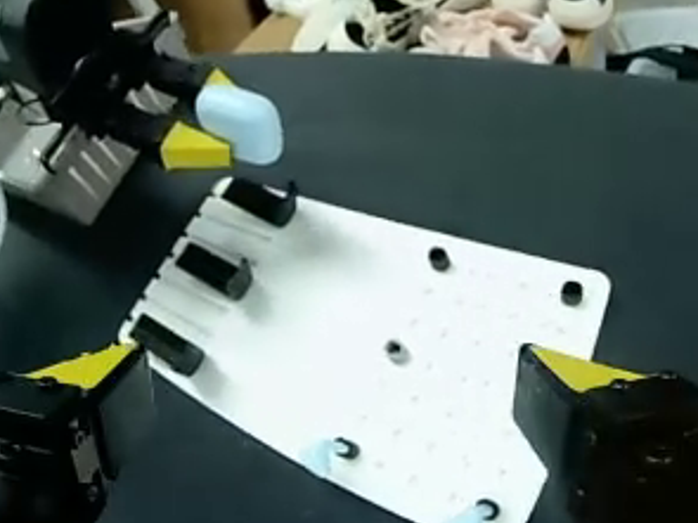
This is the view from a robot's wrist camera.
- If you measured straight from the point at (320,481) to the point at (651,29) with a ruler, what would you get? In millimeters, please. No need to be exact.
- 1600 mm
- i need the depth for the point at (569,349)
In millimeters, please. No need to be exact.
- 242 mm
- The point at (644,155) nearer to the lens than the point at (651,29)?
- Yes
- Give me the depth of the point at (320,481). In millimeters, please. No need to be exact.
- 261 mm
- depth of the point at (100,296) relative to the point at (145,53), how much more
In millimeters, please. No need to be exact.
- 110 mm
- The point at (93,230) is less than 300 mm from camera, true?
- No
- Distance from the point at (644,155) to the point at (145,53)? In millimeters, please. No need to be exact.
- 337 mm
